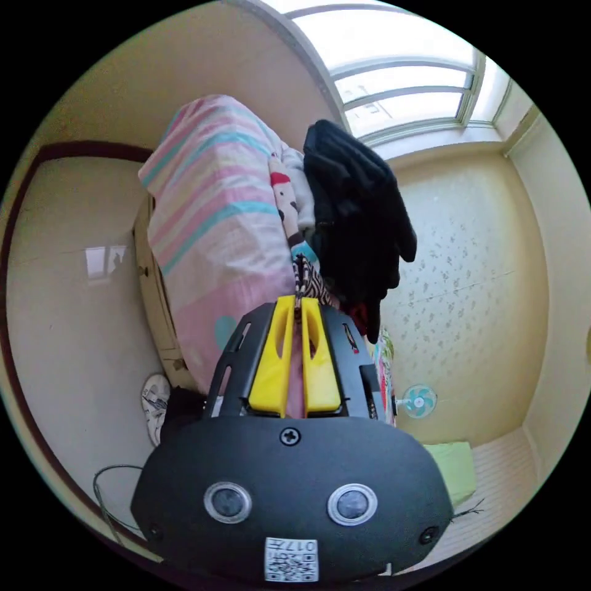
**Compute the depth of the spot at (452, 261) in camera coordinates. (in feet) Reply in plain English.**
Around 4.1 ft.

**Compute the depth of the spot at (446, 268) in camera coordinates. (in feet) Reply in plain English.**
Around 4.3 ft.

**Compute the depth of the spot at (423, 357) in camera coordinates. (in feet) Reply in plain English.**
Around 5.0 ft.

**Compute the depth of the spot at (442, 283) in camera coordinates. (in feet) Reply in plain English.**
Around 4.4 ft.

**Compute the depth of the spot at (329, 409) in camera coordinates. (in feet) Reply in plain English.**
Around 0.2 ft.

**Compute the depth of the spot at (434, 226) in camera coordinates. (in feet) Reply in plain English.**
Around 4.2 ft.

